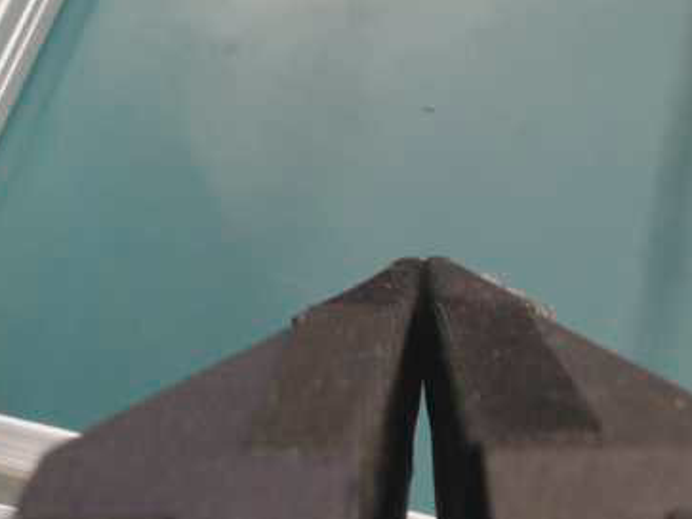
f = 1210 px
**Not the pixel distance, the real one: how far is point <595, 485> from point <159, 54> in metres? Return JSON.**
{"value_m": 0.290}

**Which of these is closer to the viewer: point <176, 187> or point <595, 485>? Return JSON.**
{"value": "point <595, 485>"}

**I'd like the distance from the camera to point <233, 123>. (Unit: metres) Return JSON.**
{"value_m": 0.335}

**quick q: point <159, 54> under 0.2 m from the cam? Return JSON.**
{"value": false}

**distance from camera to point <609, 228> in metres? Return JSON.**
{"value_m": 0.323}

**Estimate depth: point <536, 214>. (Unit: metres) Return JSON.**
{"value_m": 0.324}

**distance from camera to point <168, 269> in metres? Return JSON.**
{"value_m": 0.312}

